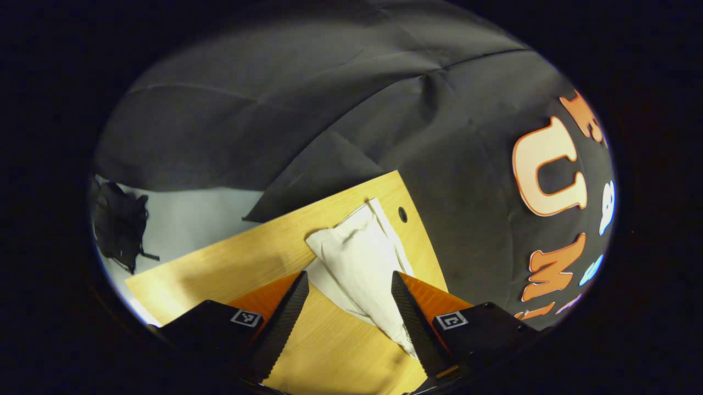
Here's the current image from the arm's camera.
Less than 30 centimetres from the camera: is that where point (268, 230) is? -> yes
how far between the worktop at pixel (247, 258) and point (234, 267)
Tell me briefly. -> The direct distance between the worktop at pixel (247, 258) and point (234, 267) works out to 2.0 centimetres.
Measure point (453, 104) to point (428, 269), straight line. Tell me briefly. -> The 3D distance between point (453, 104) and point (428, 269) comes to 62.1 centimetres.
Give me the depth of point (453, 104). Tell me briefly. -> In this image, the depth of point (453, 104) is roughly 36.9 centimetres.
